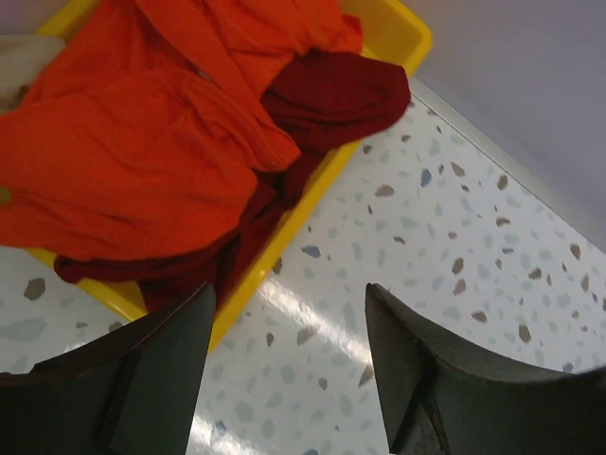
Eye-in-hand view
Estimate the camera's range to the spot at [299, 82]. In inches, please. Just the number.
12.0

Compute the depth of the spot at [56, 27] in camera coordinates. In inches, please. Just the number.
10.8

Distance of the spot at [566, 30] from camera < 20 inches?
Yes.

Report the depth value at the spot at [130, 409]. In inches, please. Just the number.
3.0

Which is nearest the camera out of the spot at [554, 175] and the spot at [129, 427]?
spot at [129, 427]

